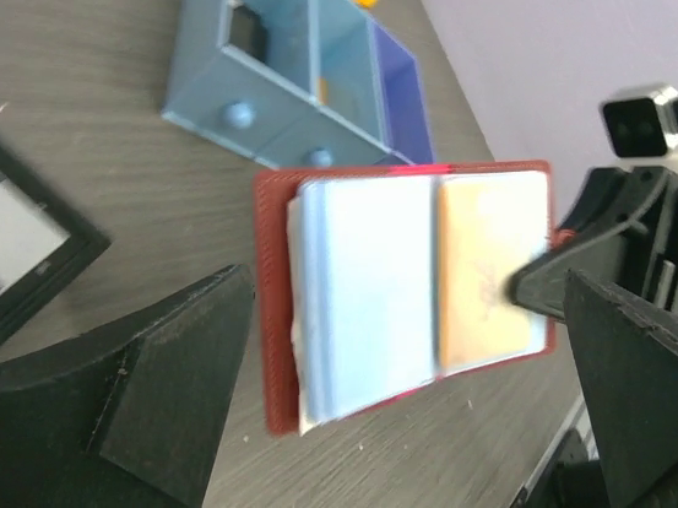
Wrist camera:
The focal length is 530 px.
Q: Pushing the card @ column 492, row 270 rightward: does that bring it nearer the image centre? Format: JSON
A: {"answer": "no"}
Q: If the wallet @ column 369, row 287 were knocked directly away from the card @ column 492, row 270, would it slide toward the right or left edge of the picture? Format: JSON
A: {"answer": "left"}
